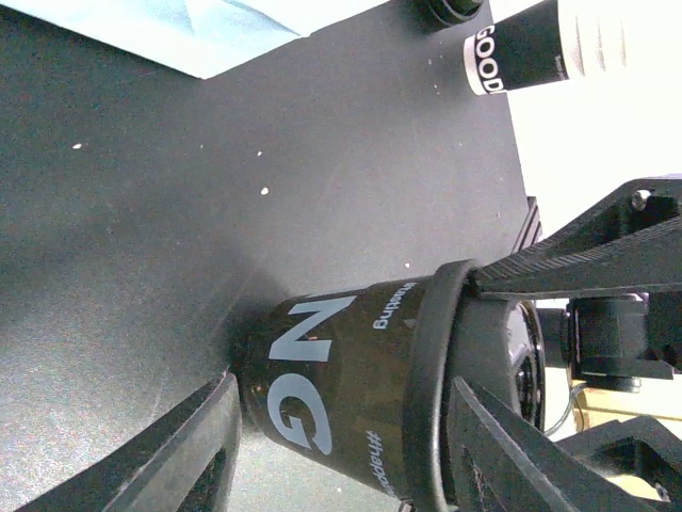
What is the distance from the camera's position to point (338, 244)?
0.24m

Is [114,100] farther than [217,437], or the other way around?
[114,100]

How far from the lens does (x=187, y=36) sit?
138mm

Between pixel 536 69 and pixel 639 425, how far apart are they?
35.3 cm

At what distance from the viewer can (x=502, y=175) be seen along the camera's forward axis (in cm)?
52.9

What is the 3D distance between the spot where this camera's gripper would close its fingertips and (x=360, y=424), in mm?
28

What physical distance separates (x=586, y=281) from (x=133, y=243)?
14.2cm

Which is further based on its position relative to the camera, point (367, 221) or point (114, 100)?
point (367, 221)

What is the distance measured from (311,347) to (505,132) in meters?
0.52

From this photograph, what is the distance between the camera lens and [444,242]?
0.36 metres

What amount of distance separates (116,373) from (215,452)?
7.5 centimetres

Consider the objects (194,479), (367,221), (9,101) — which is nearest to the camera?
(194,479)

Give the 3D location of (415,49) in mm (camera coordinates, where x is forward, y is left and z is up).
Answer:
(339, -59, 171)

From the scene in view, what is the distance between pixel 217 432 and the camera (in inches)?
3.15

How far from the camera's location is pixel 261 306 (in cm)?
18.8

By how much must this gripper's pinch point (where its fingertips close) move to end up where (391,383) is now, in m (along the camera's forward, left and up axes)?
(0.019, -0.013, -0.001)

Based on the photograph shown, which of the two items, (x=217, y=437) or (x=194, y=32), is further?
(x=194, y=32)

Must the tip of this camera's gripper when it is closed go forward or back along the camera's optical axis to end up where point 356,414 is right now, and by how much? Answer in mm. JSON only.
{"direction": "forward", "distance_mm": 25}

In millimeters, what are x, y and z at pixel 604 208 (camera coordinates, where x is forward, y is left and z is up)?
(144, -91, 18)

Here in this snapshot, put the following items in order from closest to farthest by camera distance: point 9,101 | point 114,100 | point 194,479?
point 194,479 < point 9,101 < point 114,100

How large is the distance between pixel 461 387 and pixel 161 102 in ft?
0.47

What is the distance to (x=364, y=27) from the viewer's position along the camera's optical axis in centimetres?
27.7

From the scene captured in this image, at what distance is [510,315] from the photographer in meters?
0.12

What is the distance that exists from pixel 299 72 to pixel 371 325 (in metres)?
0.15

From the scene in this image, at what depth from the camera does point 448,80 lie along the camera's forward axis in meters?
0.40

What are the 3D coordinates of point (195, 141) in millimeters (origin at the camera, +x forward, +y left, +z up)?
(165, 58, 47)

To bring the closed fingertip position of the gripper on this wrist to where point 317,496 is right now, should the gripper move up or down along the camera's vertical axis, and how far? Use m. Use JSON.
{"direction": "down", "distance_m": 0.087}
